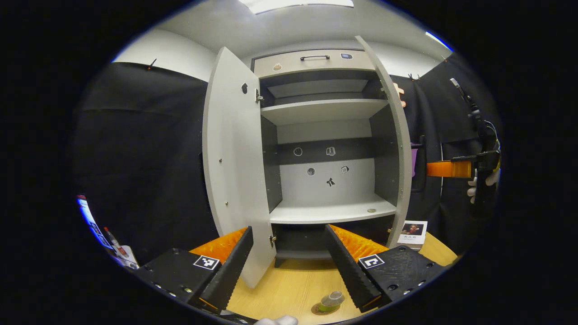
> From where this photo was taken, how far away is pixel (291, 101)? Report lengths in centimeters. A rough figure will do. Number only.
66
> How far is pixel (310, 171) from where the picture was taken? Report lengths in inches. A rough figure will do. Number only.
27
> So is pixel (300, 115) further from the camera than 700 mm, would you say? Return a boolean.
false
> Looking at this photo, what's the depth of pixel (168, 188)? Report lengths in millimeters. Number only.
619
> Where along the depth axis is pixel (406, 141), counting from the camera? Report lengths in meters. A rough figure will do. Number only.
0.30
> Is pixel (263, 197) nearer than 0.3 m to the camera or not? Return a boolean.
false
